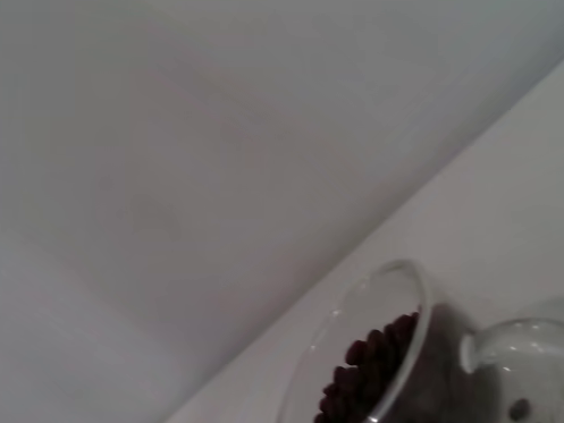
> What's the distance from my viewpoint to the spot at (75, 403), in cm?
72.3
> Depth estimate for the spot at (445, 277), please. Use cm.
41.0
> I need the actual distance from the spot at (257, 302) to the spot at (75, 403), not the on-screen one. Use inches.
9.6
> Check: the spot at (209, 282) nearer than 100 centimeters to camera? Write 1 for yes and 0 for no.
1
